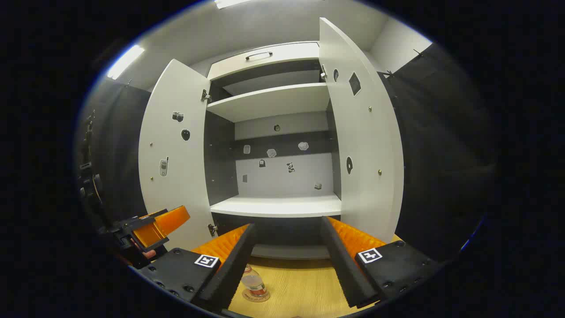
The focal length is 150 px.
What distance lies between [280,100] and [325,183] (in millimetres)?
484

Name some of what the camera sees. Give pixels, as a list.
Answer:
- bottle (253,282)
- table (300,287)

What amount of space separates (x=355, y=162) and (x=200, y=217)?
0.52m

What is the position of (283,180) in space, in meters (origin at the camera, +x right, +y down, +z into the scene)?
(0.003, 0.102, 0.704)

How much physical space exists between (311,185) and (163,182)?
0.62 m

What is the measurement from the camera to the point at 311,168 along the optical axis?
26.83 inches

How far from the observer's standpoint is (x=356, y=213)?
242 millimetres

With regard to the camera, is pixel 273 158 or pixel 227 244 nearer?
pixel 227 244

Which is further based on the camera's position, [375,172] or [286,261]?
[286,261]

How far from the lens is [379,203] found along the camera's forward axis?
0.507 feet

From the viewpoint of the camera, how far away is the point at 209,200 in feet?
1.62

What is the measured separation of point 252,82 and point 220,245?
67.4 cm

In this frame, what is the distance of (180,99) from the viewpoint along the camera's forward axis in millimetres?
323

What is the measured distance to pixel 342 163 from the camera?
36.1cm

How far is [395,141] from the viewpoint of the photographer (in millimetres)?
120

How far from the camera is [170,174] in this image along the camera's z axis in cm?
30.9

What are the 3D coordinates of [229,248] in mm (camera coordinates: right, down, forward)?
(-43, 78, 87)

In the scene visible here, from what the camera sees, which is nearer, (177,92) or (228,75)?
(177,92)
